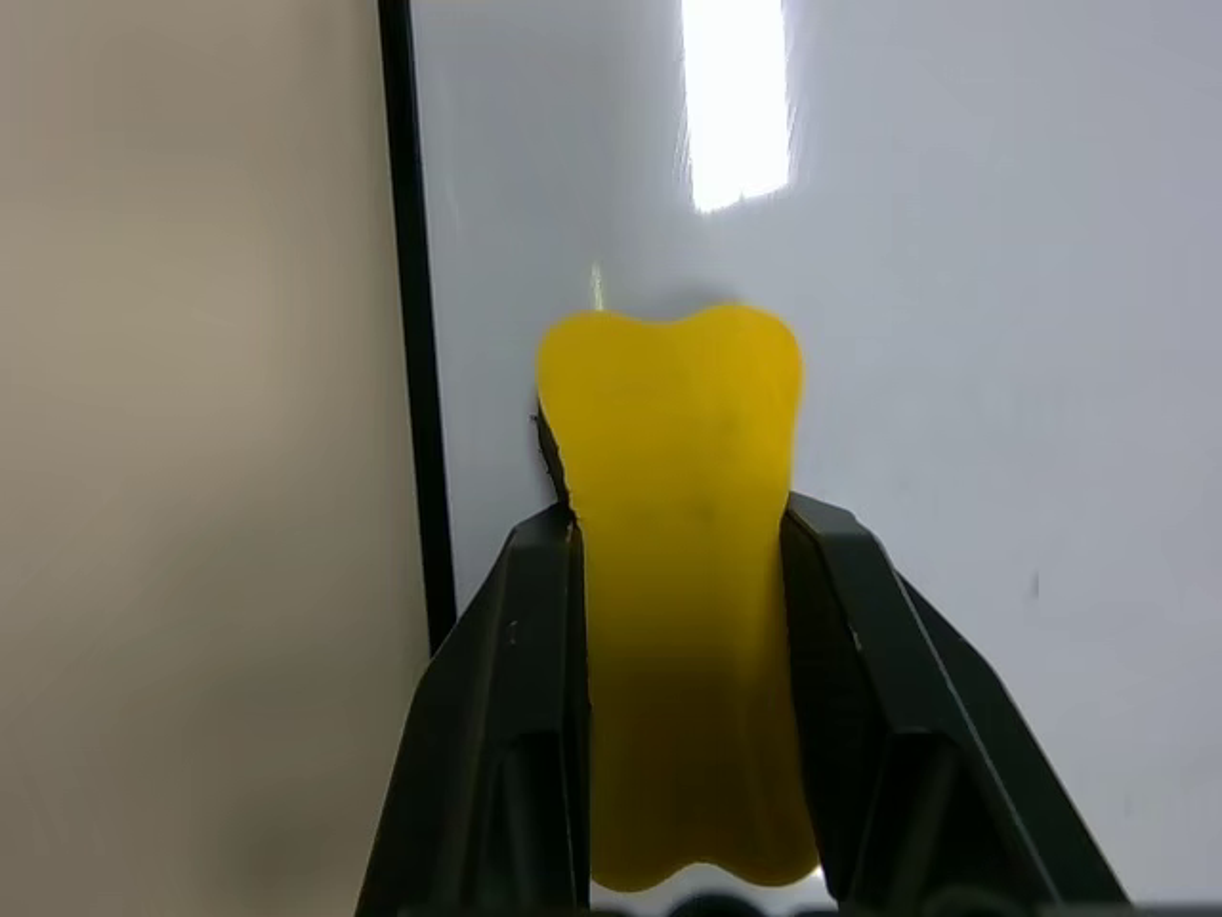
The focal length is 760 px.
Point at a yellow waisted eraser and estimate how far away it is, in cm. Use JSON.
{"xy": [673, 415], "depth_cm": 8.7}
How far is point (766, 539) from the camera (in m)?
0.086
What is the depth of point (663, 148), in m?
0.097
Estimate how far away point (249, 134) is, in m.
0.096
